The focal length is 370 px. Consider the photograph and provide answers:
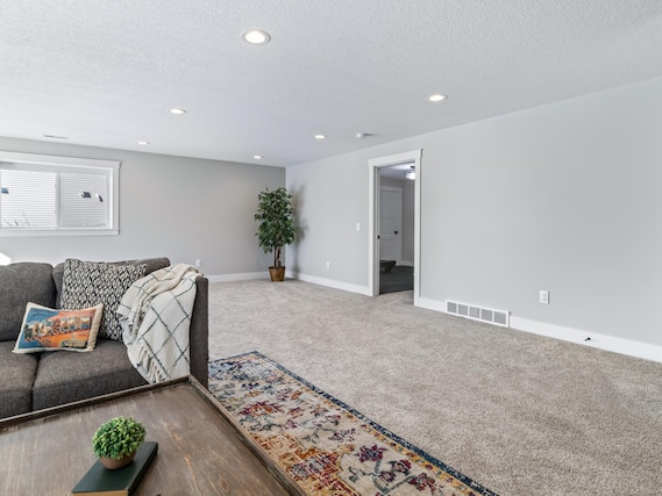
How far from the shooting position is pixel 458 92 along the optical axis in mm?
3373

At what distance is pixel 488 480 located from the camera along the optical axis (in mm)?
1639

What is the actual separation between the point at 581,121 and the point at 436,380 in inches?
110

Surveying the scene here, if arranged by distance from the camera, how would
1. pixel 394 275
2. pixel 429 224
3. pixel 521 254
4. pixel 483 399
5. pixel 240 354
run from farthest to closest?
pixel 394 275 → pixel 429 224 → pixel 521 254 → pixel 240 354 → pixel 483 399

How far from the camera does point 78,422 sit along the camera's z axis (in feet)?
4.18

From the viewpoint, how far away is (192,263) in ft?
22.2

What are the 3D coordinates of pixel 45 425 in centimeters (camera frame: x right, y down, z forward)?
(-97, 60, 125)

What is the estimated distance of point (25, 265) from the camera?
2286 millimetres

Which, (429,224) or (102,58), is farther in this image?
(429,224)

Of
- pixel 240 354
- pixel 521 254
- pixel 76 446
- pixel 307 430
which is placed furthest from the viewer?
pixel 521 254

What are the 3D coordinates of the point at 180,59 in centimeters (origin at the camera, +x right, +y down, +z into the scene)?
(-111, -139, 272)

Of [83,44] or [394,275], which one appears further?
[394,275]

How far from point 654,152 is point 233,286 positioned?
5.78 metres

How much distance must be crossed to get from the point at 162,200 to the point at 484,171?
516cm

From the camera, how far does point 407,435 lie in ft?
6.50

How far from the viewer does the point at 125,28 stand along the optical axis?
7.54ft

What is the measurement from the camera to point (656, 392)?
2.50m

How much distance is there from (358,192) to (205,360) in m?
4.30

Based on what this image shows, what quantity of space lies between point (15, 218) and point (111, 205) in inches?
48.3

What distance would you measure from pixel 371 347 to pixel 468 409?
120cm

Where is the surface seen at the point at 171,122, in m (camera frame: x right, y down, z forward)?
(-1.89, -1.49, 4.37)

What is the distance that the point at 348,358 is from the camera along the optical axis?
3.10m
